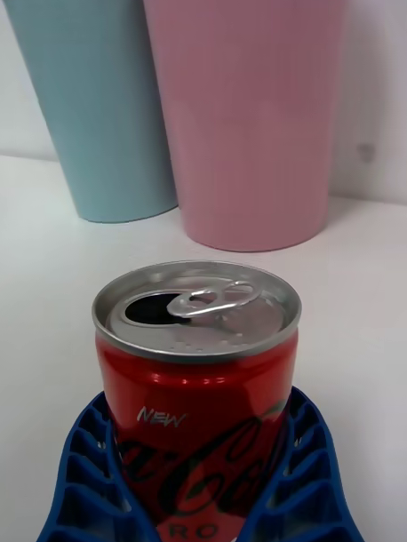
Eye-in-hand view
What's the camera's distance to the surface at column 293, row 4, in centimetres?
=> 21.1
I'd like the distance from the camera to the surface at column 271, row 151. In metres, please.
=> 0.262
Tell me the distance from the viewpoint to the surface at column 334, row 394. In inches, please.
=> 7.2
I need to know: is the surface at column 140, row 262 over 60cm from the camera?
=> No
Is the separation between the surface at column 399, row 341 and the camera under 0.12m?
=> No
